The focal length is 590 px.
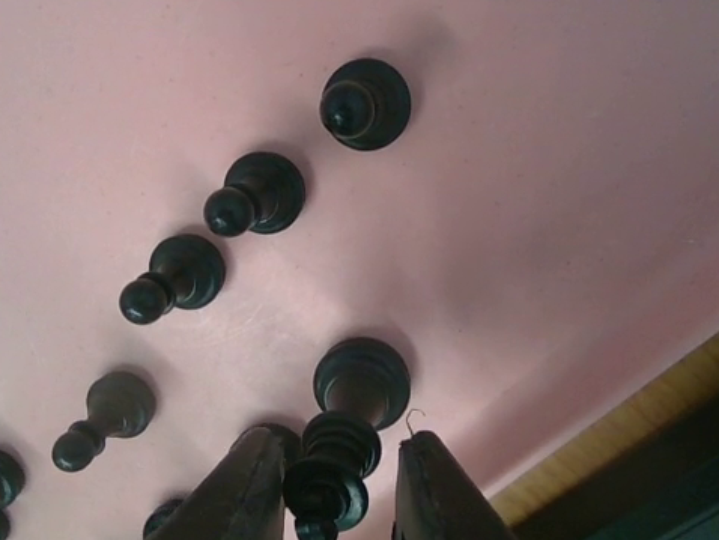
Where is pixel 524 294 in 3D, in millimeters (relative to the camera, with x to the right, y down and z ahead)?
(31, 4, 111)

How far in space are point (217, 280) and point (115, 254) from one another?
26mm

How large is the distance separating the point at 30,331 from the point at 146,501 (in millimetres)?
50

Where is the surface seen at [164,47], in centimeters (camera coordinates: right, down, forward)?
(-3.7, -4.2, 10.9)

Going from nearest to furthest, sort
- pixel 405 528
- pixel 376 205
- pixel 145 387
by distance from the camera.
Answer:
pixel 405 528
pixel 376 205
pixel 145 387

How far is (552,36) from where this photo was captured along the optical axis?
9.6 cm

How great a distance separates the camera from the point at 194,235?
4.70 inches

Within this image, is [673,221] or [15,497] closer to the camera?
[673,221]

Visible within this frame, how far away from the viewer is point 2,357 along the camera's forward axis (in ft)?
0.457

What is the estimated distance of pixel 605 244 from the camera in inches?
4.14

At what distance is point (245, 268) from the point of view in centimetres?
12.0

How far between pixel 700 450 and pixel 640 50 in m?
0.071

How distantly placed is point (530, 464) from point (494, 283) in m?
0.033

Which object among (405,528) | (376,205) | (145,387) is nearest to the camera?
(405,528)

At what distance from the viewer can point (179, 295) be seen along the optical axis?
0.112 meters

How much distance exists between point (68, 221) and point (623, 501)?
12.5 centimetres

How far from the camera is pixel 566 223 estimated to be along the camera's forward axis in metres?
0.105

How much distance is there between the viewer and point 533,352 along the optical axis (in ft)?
0.374

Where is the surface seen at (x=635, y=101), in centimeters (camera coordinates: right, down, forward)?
(4.5, -2.8, 9.7)

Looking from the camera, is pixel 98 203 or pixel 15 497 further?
pixel 15 497

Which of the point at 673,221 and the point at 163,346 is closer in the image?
the point at 673,221

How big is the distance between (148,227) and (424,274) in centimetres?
5.8

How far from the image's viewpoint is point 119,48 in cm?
11.0
